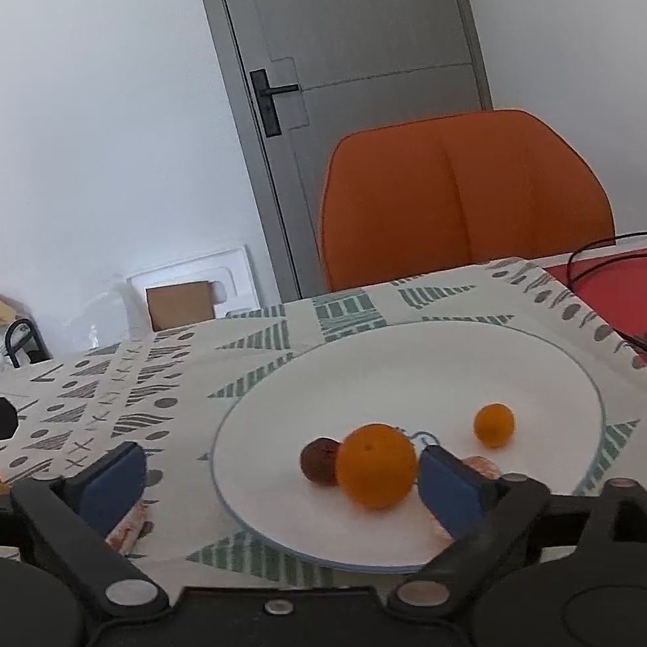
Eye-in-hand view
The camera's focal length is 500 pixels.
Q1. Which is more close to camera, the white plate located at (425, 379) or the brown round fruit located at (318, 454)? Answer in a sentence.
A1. The brown round fruit is the nearer one.

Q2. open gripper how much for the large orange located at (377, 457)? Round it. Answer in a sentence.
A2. I'd estimate 4 cm.

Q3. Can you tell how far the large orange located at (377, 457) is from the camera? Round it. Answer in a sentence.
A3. That's 23 cm.

